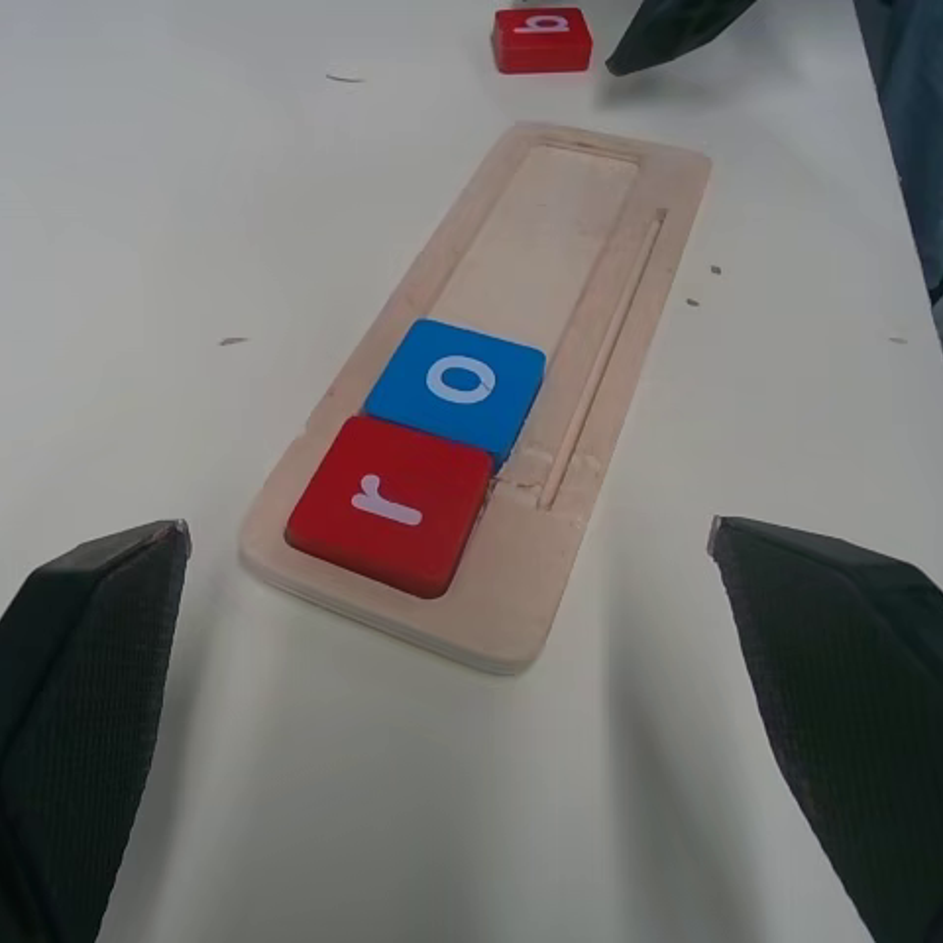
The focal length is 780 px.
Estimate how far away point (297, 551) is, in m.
0.142
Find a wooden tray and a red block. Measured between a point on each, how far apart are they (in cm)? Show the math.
Wooden tray: pixel (553, 256), depth ≈ 20.0 cm
Red block: pixel (391, 501), depth ≈ 14.2 cm
Offset in the image plane ≈ 7.4 cm
Depth offset = 20.0 − 14.2 = 5.8 cm
Distance = √(offset in the image plane² + depth offset²) = √(7.4² + 5.8²) = 9.4 cm
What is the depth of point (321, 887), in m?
0.113
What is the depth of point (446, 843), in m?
0.117
